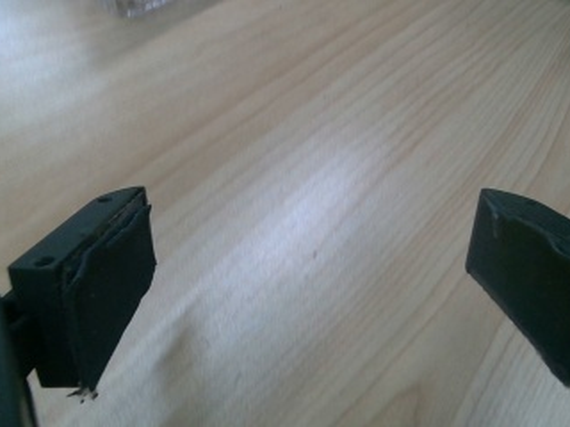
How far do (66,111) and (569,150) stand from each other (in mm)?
233

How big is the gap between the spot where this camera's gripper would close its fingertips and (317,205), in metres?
0.04

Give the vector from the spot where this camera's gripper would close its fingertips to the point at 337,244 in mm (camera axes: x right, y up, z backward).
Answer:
(9, -5, -34)

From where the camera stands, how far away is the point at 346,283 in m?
0.14

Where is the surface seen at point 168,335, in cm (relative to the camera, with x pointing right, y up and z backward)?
(-3.8, -4.0, -12.6)

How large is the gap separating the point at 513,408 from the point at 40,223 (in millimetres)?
175

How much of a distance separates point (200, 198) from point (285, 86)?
0.08 metres

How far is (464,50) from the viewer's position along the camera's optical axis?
0.708 feet

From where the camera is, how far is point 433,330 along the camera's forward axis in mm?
132

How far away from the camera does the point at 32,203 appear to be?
0.15 meters

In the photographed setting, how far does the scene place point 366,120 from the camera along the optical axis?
181 mm

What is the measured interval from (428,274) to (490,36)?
0.17 m

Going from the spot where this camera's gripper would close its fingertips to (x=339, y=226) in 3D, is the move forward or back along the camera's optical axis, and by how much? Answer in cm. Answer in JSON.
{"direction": "forward", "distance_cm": 3.8}

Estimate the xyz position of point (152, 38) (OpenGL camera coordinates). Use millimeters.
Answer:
(-69, 92, -200)

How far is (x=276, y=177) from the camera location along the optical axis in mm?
160

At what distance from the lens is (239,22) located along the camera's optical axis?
21.3cm

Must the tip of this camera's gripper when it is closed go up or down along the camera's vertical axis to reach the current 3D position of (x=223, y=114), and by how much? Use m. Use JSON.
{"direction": "up", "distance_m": 0.052}

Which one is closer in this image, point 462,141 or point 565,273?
point 565,273

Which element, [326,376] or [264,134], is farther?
[264,134]

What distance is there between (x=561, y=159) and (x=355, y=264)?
0.12m

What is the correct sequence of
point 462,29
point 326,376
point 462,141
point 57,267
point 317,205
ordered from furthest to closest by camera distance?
point 462,29 → point 462,141 → point 317,205 → point 326,376 → point 57,267

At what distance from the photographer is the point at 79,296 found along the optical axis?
6.9 cm

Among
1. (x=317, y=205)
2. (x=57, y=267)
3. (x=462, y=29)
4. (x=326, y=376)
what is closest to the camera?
(x=57, y=267)

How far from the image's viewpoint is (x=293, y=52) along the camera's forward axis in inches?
7.99

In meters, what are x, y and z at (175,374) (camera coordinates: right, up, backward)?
(-0.034, -0.050, -0.119)

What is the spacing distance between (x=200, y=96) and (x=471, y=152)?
0.419ft
